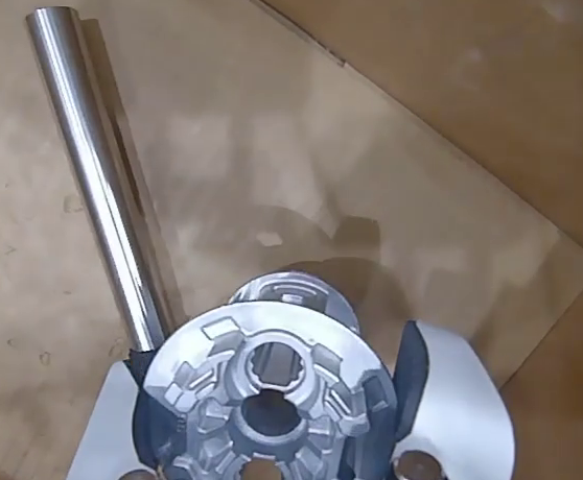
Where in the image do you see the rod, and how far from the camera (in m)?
(95,177), 0.156 m

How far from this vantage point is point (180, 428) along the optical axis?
0.098 metres

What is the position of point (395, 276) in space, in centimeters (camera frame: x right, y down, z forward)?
(3.6, 1.4, 18.2)

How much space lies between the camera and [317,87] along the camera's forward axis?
170 mm

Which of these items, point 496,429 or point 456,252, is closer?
point 496,429

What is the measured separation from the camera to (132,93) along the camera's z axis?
0.552 feet

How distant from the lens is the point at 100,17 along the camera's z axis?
0.165 meters

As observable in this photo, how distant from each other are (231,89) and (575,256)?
0.133 meters

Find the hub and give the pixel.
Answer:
[264, 437]

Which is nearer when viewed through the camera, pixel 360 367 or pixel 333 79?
pixel 360 367

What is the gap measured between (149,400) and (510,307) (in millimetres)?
140

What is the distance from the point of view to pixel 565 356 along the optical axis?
0.174 m

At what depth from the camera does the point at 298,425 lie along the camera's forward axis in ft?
0.324

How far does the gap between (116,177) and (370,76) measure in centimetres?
8.4

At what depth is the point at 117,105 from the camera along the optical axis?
16.9 cm

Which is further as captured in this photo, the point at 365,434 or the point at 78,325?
the point at 78,325

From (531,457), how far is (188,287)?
5.17 inches

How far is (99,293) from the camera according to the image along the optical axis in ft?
0.583

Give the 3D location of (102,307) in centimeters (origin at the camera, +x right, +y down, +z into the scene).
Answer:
(-6.8, 2.5, 17.8)
